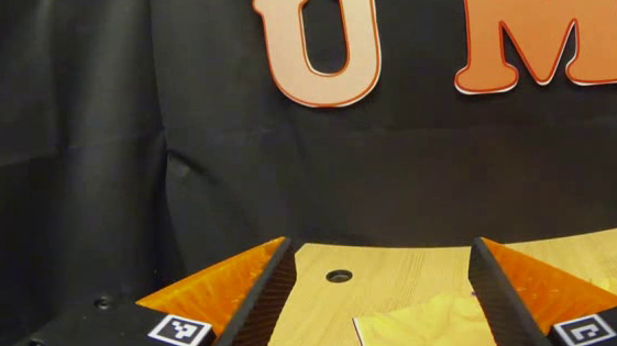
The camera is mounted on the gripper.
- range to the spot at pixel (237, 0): 0.719 m
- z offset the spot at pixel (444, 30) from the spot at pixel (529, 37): 0.083 m
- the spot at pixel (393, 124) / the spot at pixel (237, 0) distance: 0.487 m
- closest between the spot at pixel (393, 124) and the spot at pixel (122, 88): The spot at pixel (393, 124)
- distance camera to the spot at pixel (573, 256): 0.556 m
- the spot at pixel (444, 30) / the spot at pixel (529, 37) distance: 0.165 m
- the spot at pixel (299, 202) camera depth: 0.864 m
